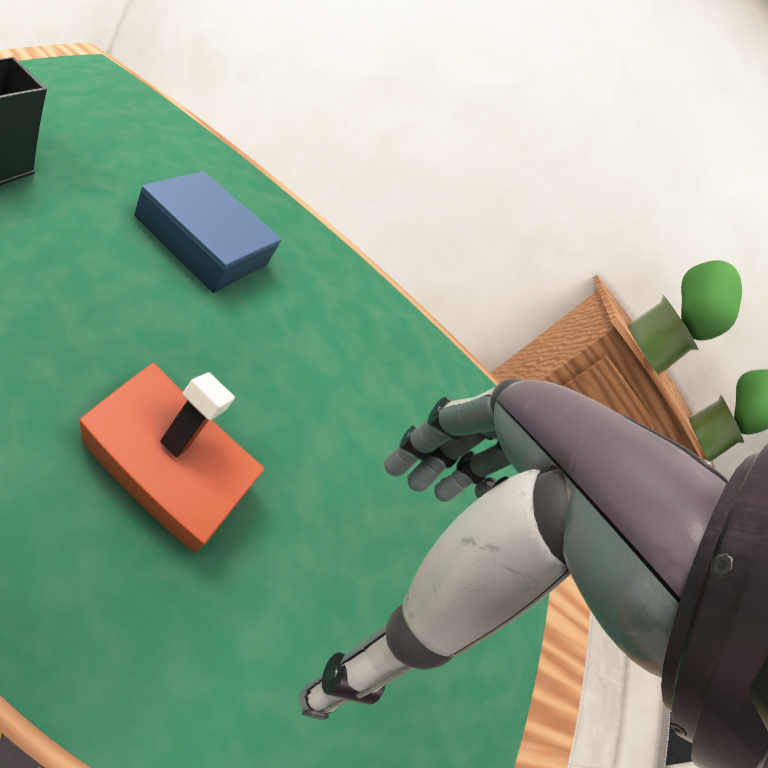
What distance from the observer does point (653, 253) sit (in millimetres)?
1552

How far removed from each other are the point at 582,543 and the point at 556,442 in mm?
27

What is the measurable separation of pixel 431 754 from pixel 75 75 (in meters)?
1.354

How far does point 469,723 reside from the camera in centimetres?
31.9

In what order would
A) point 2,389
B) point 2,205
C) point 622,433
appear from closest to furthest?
point 622,433, point 2,389, point 2,205

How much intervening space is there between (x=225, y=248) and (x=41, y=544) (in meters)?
0.376

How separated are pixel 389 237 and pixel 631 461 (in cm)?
214.8

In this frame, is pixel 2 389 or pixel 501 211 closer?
pixel 2 389

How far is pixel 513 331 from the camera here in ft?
6.838

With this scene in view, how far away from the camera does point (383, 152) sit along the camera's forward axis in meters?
1.787

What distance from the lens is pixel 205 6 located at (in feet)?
4.812

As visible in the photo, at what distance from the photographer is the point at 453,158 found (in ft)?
5.547

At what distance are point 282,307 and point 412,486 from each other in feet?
1.214

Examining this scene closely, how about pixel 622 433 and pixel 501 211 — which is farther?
pixel 501 211

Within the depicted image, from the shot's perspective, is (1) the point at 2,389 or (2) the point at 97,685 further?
(1) the point at 2,389

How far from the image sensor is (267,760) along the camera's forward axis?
0.666 feet

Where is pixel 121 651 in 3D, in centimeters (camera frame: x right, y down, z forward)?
(-19.9, 20.3, 19.7)

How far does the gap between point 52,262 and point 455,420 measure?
464 mm

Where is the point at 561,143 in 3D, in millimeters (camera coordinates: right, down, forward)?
(837, -1134, 1459)

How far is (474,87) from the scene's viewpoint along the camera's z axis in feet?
4.752

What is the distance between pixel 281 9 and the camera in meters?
1.422

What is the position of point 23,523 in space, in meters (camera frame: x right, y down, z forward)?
(-0.283, 0.109, 0.197)

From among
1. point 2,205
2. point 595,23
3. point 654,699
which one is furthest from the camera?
point 654,699
